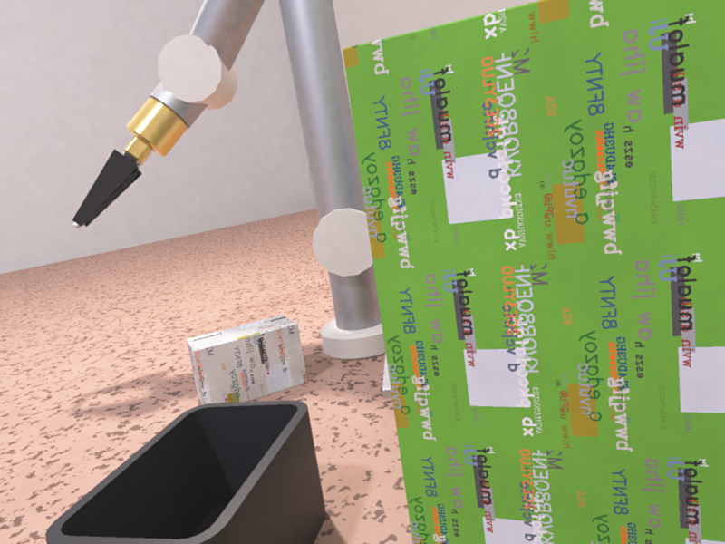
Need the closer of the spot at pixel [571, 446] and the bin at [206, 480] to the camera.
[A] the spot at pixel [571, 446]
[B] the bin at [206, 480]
A

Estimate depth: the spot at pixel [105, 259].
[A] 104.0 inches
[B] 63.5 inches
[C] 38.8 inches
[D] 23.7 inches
A

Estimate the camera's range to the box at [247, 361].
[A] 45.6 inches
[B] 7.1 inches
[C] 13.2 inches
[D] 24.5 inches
D

